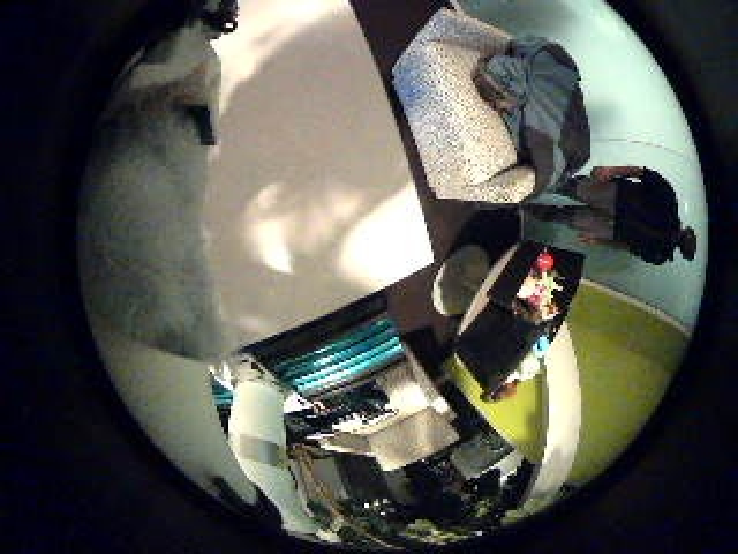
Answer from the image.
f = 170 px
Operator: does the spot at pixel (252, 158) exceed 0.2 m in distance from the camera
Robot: nope
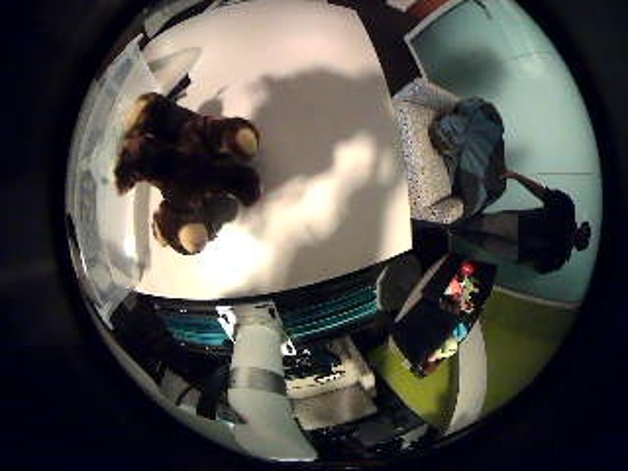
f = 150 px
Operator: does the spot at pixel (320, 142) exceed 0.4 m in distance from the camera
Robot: nope
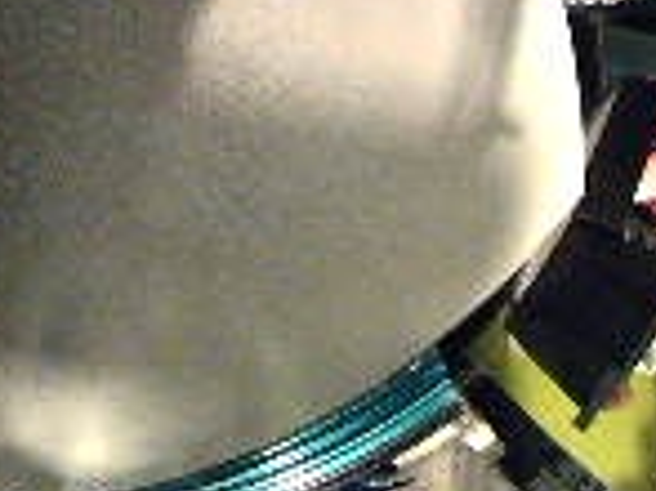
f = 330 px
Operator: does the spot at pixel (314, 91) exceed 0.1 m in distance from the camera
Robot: nope
